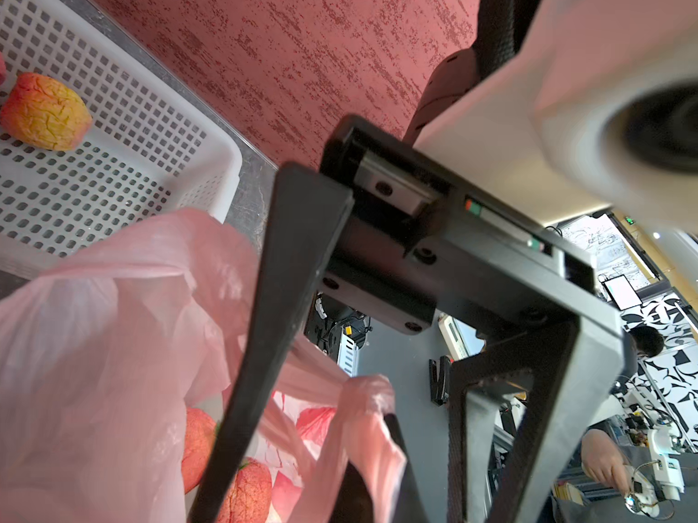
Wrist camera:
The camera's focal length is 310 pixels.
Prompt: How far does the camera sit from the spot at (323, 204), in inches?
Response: Close to 3.4 inches.

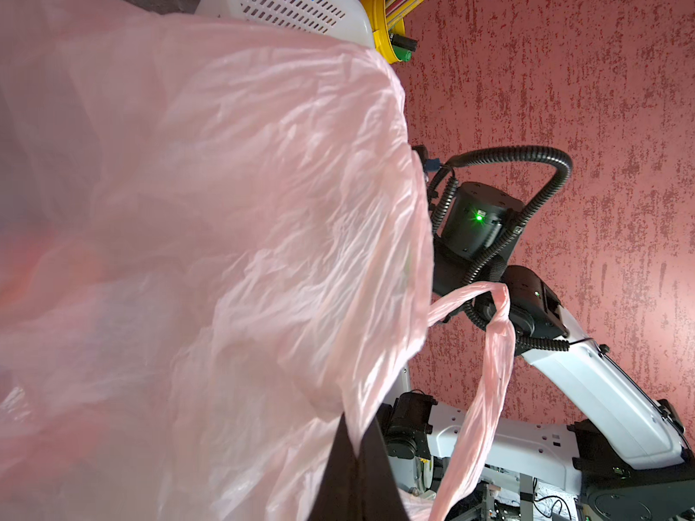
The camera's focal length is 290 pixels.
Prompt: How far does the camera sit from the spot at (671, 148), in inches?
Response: Close to 19.2 inches.

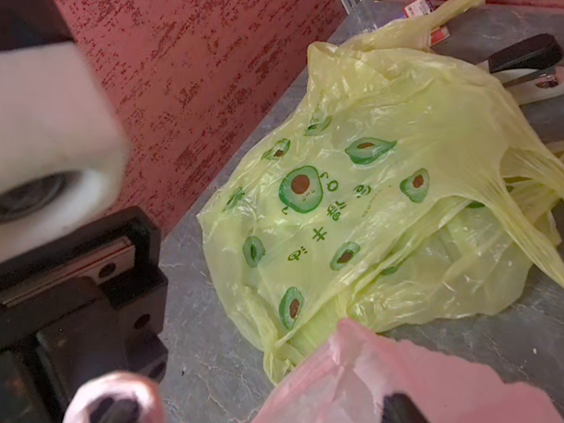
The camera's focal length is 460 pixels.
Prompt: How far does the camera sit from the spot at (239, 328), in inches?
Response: Close to 22.0 inches.

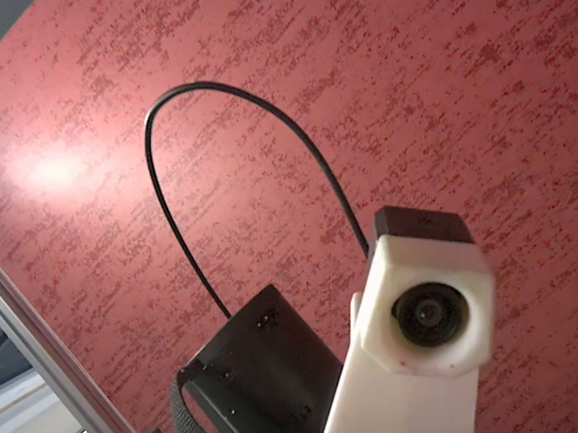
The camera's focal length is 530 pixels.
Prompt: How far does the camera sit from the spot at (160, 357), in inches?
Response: Close to 29.6 inches.

